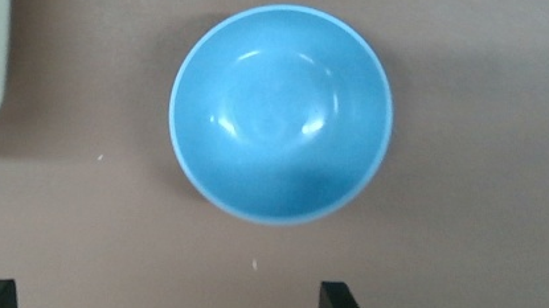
Question: What's the blue bowl's width?
Answer: roughly 13.6 cm

Question: How far away does the blue bowl sit from the point where this was shot?
Answer: That's 34.5 cm.

